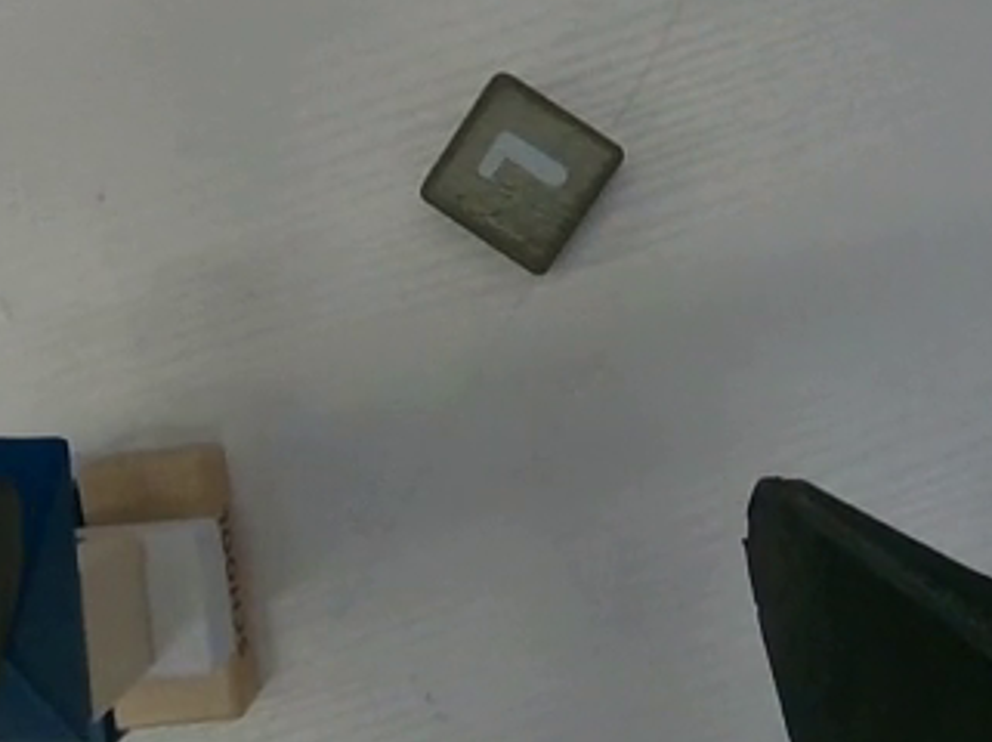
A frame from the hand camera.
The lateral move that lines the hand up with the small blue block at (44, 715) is 57 millimeters left.
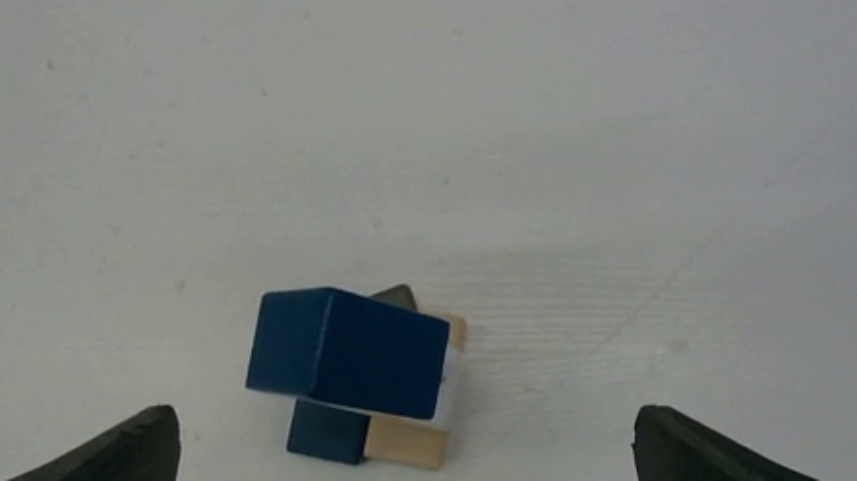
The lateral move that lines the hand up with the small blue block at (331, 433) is 32 millimeters left.
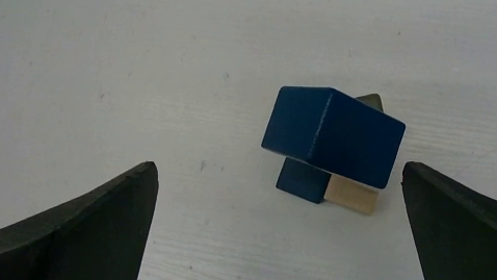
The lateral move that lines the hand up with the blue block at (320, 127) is 14 millimeters right.
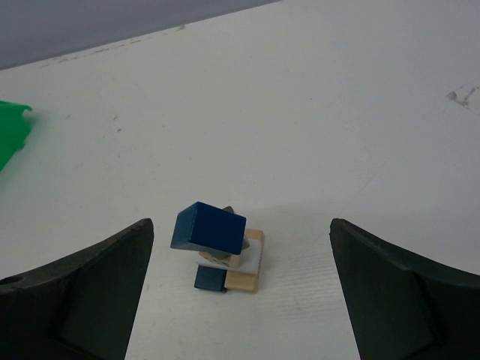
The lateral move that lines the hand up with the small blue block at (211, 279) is 32 millimeters left.
